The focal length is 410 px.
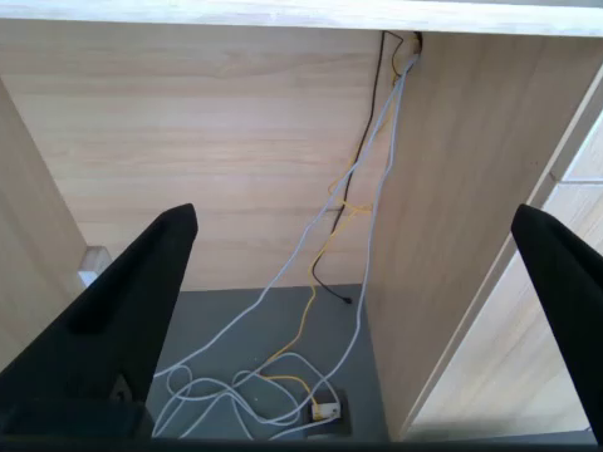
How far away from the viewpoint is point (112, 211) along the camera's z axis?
3.414 ft

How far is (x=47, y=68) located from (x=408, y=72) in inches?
25.52

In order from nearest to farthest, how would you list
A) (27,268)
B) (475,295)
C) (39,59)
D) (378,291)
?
1. (475,295)
2. (39,59)
3. (27,268)
4. (378,291)

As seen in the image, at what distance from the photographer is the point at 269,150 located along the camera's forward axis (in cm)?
92.4

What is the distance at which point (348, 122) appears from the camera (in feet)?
2.884

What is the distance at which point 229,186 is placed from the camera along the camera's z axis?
99.6 centimetres

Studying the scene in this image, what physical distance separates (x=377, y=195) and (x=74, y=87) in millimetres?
654

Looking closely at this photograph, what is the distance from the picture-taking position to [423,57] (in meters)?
0.708

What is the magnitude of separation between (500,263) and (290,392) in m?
0.746

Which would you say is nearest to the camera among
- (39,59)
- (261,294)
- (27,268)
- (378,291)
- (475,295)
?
(475,295)

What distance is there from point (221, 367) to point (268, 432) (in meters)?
0.202

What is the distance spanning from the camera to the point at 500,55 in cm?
46.5

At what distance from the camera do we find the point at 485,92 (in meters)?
0.498

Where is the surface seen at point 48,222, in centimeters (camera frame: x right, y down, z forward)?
(-53.5, -0.6, 94.2)

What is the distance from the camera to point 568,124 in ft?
1.131

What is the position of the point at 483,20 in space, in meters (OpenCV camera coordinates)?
(0.112, -0.126, 0.256)

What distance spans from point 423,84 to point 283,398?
0.791 m

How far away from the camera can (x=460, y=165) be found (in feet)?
1.864

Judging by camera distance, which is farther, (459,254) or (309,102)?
(309,102)

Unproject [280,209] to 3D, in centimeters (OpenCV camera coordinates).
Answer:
(-4.7, -3.9, 104.8)

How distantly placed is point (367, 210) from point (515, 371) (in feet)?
1.674

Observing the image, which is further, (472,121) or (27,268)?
(27,268)
